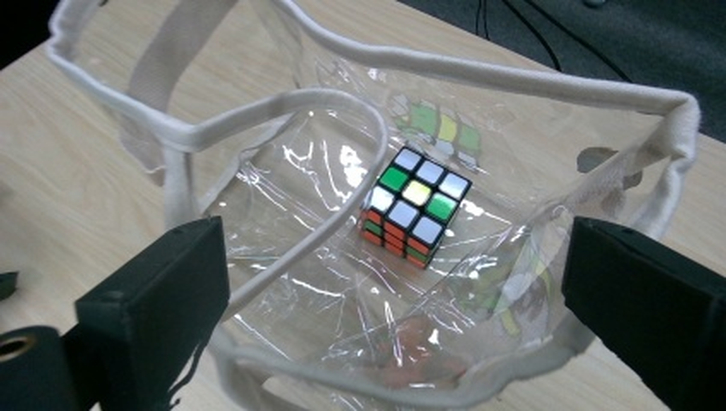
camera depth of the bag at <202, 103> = 36 centimeters
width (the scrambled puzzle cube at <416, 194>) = 5 centimeters
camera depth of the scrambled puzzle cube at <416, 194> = 25 centimeters
